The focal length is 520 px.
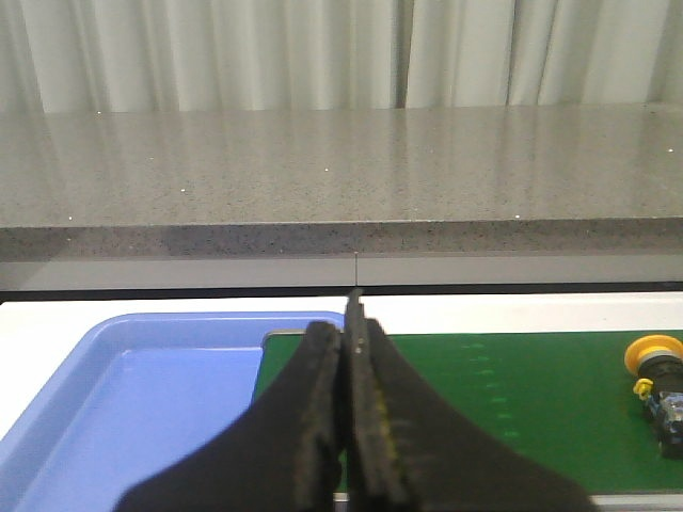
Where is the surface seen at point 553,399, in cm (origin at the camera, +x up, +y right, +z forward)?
(-11.4, 14.3, 35.9)

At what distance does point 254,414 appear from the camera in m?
0.079

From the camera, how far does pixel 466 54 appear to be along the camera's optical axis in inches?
44.92

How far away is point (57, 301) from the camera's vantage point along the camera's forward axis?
620 millimetres

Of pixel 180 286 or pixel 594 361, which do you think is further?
pixel 180 286

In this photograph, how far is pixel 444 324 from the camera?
559 mm

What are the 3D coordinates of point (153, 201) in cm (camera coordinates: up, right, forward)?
(3.9, -23.5, 65.4)

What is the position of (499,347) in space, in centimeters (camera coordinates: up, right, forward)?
(-9.0, 12.3, 41.2)

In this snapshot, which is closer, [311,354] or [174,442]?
[311,354]

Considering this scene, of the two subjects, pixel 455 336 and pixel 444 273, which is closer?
pixel 455 336

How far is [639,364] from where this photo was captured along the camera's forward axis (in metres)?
0.370

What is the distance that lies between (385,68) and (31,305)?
2.712 feet

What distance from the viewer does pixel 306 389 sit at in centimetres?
8.6

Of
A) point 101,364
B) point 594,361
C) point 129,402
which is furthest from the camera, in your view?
point 101,364

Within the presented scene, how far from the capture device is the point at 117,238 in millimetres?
591

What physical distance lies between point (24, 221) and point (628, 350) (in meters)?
0.616

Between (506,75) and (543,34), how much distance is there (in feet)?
0.349

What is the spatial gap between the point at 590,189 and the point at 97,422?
0.593m

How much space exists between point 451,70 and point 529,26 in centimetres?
17.9

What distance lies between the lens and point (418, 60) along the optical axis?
1.150 meters

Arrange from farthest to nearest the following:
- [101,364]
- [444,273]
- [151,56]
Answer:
1. [151,56]
2. [444,273]
3. [101,364]

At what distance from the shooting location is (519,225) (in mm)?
581

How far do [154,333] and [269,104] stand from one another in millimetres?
769
